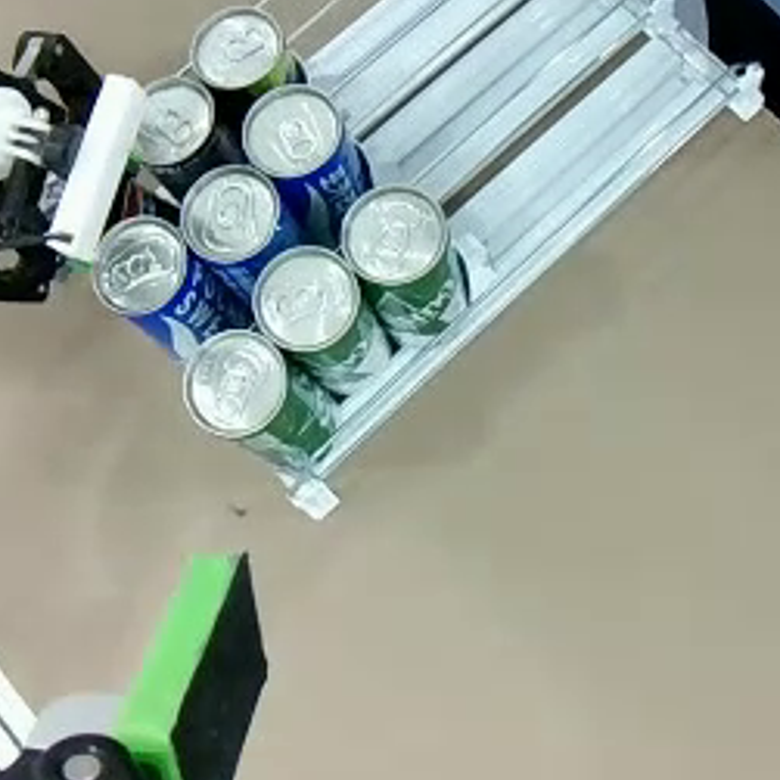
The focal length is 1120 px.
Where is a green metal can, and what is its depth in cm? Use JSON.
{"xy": [309, 302], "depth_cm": 52.7}
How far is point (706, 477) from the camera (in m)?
0.637
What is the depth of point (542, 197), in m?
0.681
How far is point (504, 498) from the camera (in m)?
0.636
